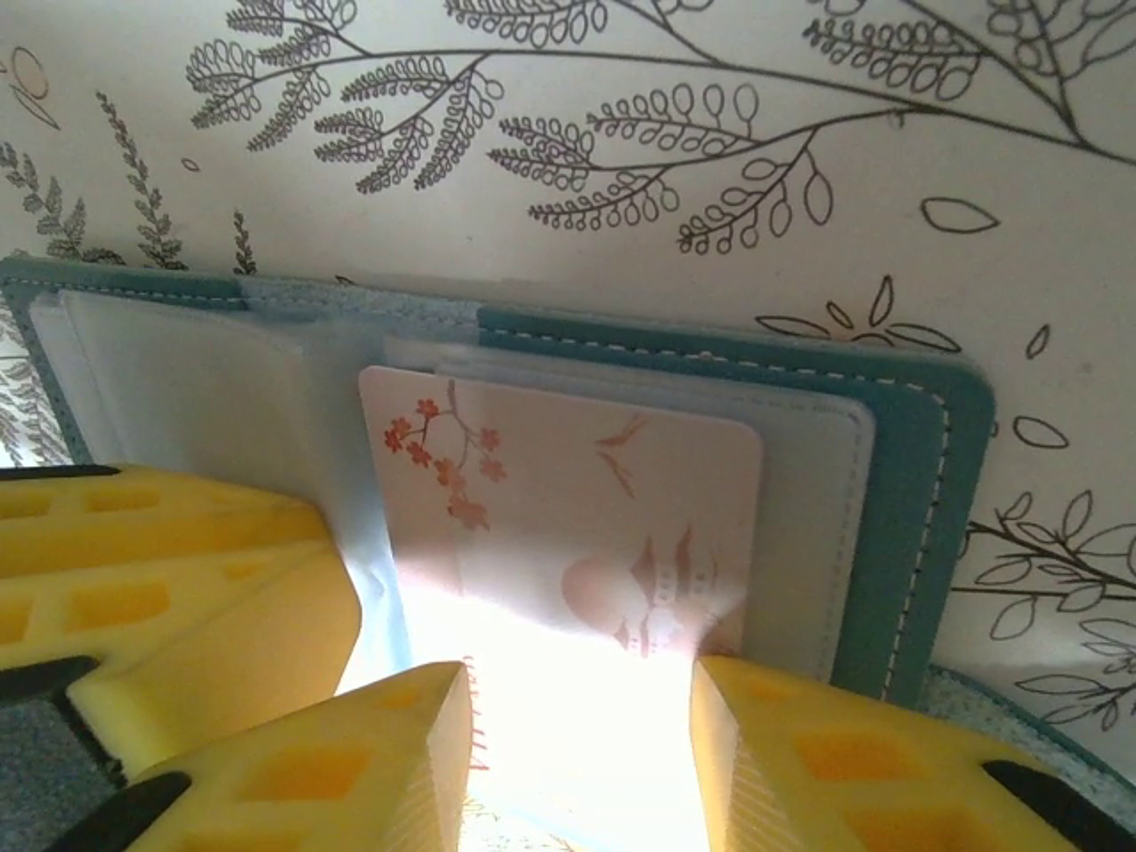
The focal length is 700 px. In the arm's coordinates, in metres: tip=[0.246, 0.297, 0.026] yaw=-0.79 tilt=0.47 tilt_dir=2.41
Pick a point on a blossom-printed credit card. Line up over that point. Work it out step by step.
Blossom-printed credit card: pixel (574, 533)
Spot straight below the gripper: (604, 652)
Gap right in the image ≈ -0.004 m
Gap up in the image ≈ 0.020 m
Image right, in the arm's axes = (cos(yaw), sin(yaw)) = (cos(-0.79), sin(-0.79)) = (0.704, -0.710)
Image up, in the arm's axes = (-sin(yaw), cos(yaw)) = (0.710, 0.704)
Move = gap right × image right + gap up × image up = -0.004 × (0.704, -0.710) + 0.020 × (0.710, 0.704) = (0.011, 0.017) m
Goal = tip + move = (0.246, 0.297) + (0.011, 0.017) = (0.257, 0.314) m
Length of the move = √(0.011² + 0.017²) = 0.02025 m
Lined up to begin with (within 0.02 m)? 0.02025 ≥ 0.02, so no
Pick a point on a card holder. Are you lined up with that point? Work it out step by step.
Card holder: pixel (929, 407)
Spot straight below the gripper: (604, 652)
Gap right in the image ≈ 0.034 m
Gap up in the image ≈ 0.043 m
Image right, in the arm's axes = (cos(yaw), sin(yaw)) = (cos(-0.79), sin(-0.79)) = (0.704, -0.710)
Image up, in the arm's axes = (-sin(yaw), cos(yaw)) = (0.710, 0.704)
Move = gap right × image right + gap up × image up = 0.034 × (0.704, -0.710) + 0.043 × (0.710, 0.704) = (0.054, 0.006) m
Goal = tip + move = (0.246, 0.297) + (0.054, 0.006) = (0.300, 0.303) m
Length of the move = √(0.054² + 0.006²) = 0.054 m
Lined up (within 0.02 m)? 0.054 ≥ 0.02, so no
